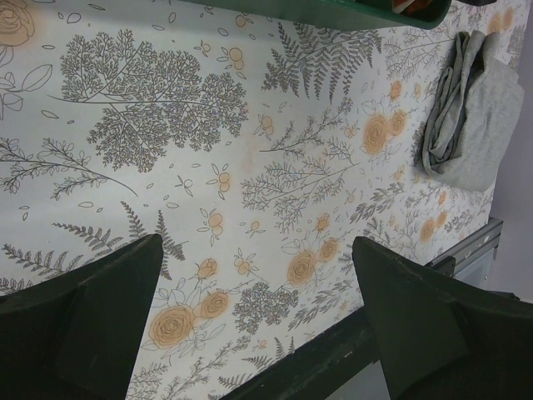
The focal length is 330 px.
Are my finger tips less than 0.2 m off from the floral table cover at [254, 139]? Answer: yes
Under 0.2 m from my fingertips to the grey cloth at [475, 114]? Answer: no
